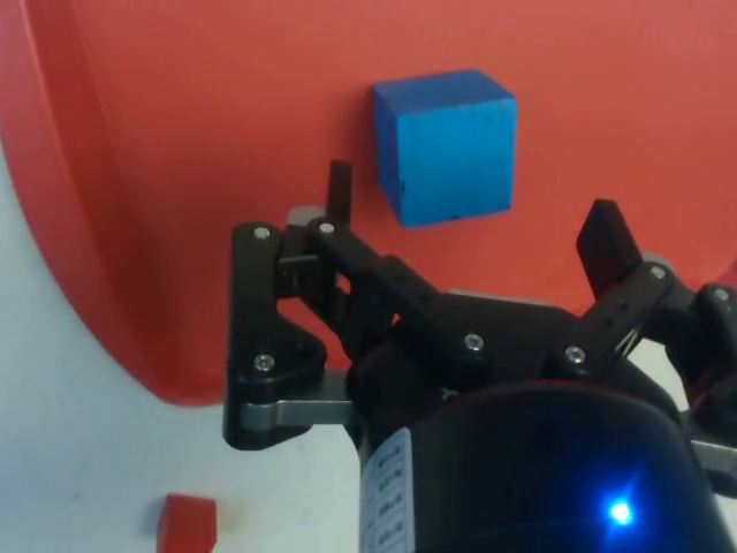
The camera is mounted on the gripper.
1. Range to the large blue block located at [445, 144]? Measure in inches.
around 11 inches
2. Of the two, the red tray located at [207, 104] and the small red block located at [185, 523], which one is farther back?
the small red block
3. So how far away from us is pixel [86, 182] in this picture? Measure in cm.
around 29 centimeters
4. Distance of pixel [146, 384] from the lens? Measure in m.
around 0.35 meters
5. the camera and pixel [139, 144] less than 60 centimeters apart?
yep
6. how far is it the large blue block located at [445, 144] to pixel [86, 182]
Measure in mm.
around 146 millimeters
